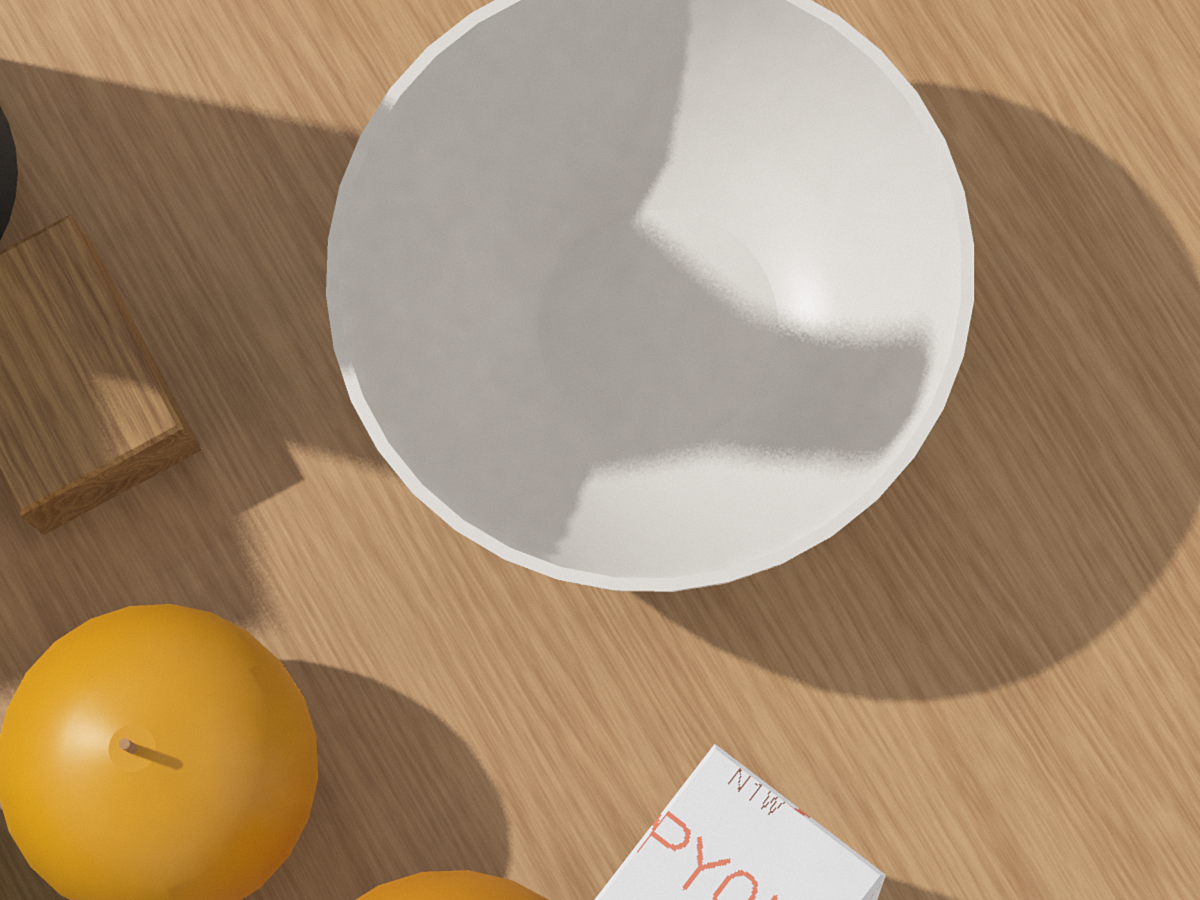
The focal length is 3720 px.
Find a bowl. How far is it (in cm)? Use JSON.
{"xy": [650, 283], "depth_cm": 93.0}
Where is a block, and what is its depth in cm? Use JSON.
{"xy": [76, 383], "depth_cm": 90.5}
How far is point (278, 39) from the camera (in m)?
0.951
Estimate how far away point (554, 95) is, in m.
0.919
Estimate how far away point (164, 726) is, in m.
0.850
